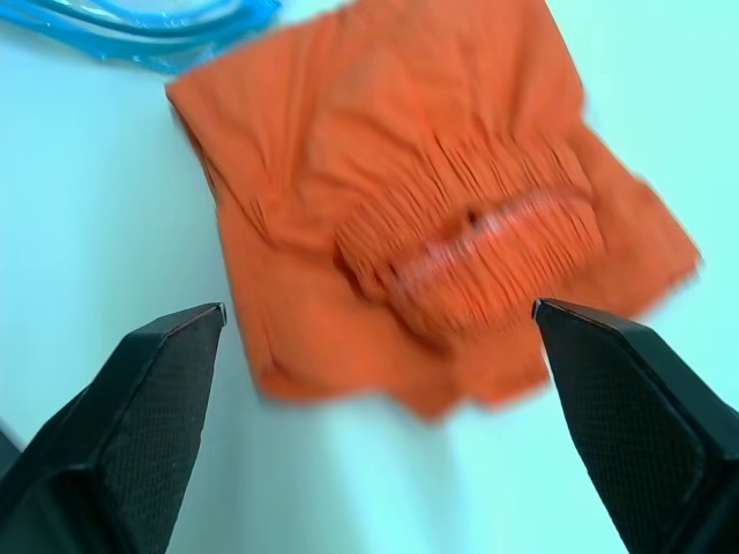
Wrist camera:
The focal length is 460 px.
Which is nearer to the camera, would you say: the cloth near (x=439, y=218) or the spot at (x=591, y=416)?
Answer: the spot at (x=591, y=416)
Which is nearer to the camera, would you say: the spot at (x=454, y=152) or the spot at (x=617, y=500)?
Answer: the spot at (x=617, y=500)
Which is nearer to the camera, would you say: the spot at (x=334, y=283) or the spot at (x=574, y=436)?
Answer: the spot at (x=574, y=436)
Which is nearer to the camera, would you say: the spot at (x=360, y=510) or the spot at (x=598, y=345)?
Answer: the spot at (x=598, y=345)
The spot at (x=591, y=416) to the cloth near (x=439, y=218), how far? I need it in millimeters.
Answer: 105 mm
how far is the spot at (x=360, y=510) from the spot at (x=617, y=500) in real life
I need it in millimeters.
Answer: 122 mm
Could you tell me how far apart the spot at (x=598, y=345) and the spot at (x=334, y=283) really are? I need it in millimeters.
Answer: 114 mm
